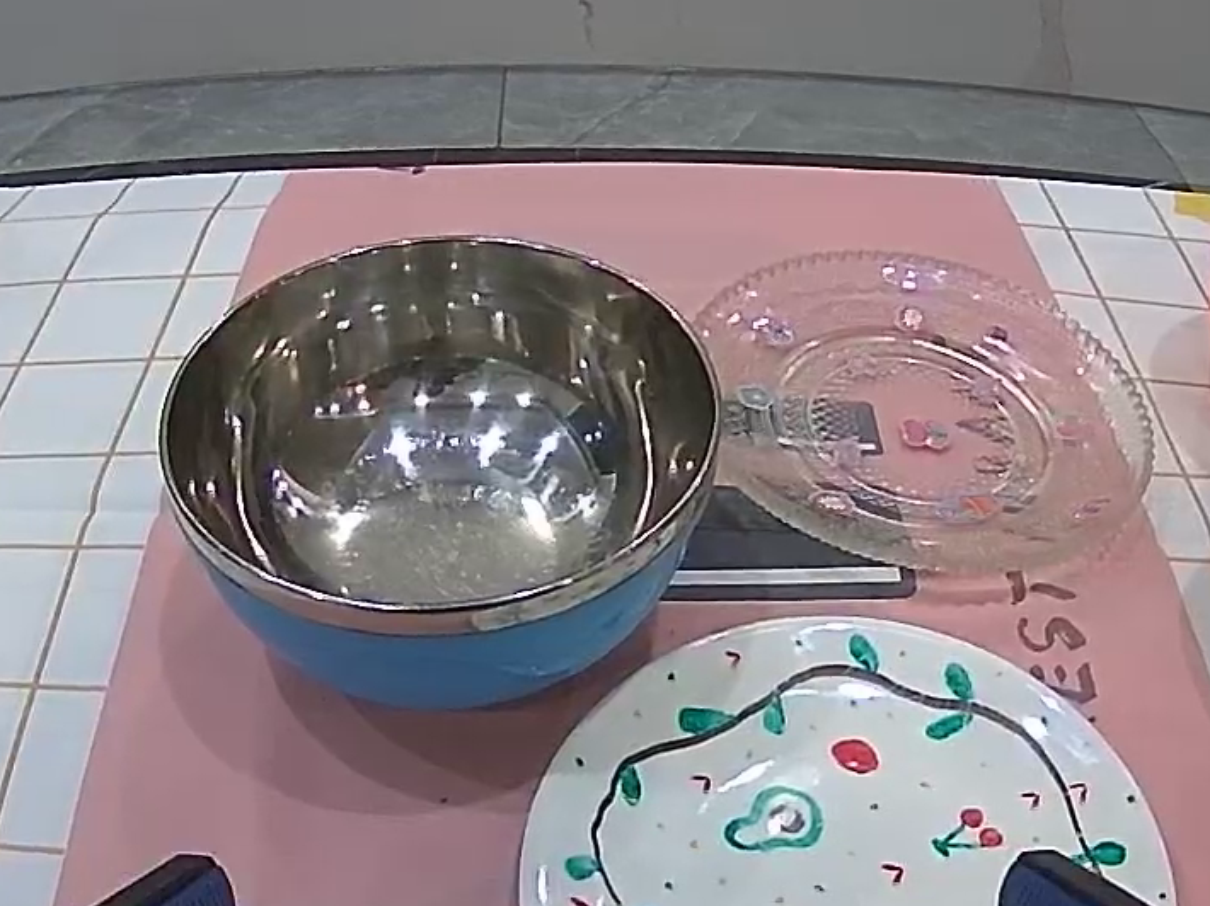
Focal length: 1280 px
From the camera's view, relative to the painted fruit plate located at (774, 838), the steel bowl located at (433, 462) is on the left.
With the camera unmoved, the horizontal direction the patterned plate located at (926, 416) must move in to be centred is left.
Considering only the image's vertical axis, the way the painted fruit plate located at (774, 838) lies from the steel bowl located at (433, 462) is down.
Vertical direction in the photo, the painted fruit plate located at (774, 838) to the patterned plate located at (926, 416): up.
